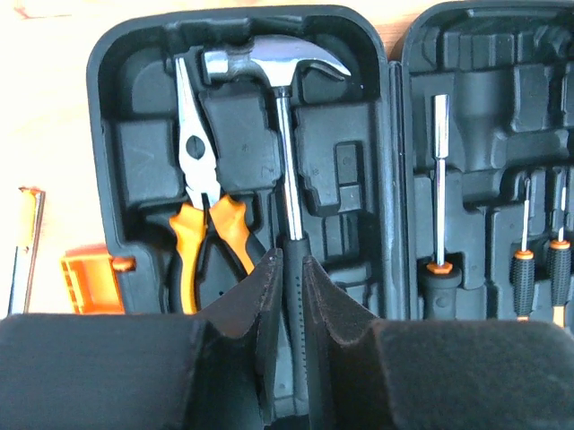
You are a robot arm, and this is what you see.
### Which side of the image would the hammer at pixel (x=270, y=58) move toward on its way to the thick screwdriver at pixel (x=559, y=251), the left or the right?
right

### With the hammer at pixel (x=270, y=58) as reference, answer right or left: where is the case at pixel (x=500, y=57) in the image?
right

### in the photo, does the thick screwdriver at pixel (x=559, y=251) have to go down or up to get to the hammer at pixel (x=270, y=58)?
up

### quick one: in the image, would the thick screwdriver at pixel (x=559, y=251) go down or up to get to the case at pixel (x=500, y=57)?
up

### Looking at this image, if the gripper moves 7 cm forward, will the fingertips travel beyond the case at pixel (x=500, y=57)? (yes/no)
no

